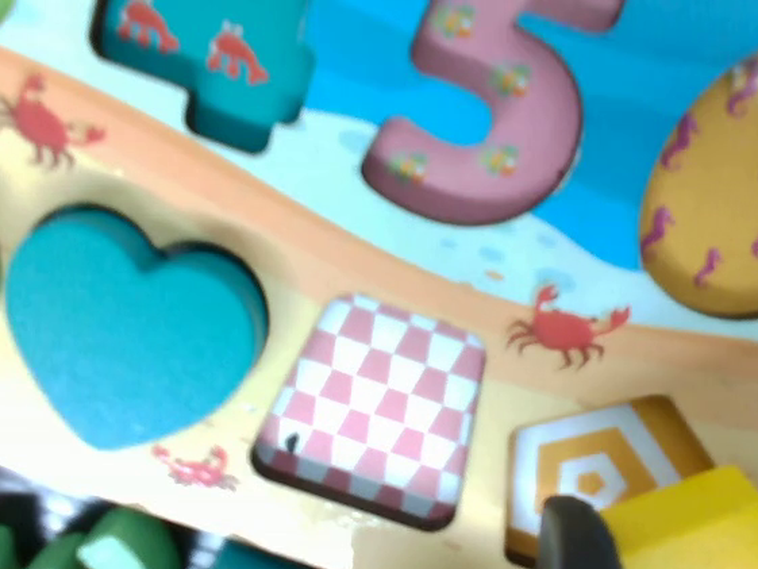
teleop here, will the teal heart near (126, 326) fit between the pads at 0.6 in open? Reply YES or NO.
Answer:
NO
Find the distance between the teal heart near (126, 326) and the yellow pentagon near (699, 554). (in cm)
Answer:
approximately 7.4 cm
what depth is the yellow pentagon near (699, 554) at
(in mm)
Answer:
approximately 96 mm
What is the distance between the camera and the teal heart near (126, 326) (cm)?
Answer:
approximately 10.0 cm
